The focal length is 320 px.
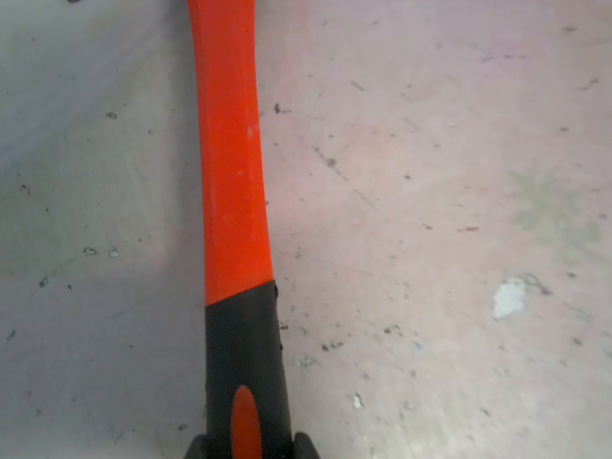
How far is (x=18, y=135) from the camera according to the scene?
4.20 inches

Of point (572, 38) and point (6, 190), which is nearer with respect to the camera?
point (6, 190)

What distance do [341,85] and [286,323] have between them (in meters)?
0.08

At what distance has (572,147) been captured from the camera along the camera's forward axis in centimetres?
12.8

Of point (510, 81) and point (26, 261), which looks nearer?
point (26, 261)

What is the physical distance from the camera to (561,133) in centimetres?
12.8

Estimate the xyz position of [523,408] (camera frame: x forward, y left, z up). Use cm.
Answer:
(12.0, -7.1, -5.7)

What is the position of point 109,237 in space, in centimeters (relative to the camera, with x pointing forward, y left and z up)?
(10.7, 7.2, -0.3)

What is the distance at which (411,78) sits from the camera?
124 millimetres

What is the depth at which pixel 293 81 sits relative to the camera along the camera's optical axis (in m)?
0.12

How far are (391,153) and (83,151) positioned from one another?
0.11m

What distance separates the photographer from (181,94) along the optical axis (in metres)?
0.12

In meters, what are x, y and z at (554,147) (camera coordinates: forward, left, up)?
(0.128, -0.081, 0.025)

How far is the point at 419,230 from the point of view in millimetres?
120

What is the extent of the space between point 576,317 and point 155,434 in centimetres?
14.9

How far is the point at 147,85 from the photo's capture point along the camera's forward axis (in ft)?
0.37

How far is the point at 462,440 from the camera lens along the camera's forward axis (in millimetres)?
116

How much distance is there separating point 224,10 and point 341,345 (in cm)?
11.0

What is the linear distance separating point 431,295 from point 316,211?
48 millimetres

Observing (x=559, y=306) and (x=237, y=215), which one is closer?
(x=237, y=215)

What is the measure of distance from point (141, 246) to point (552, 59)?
6.02 inches
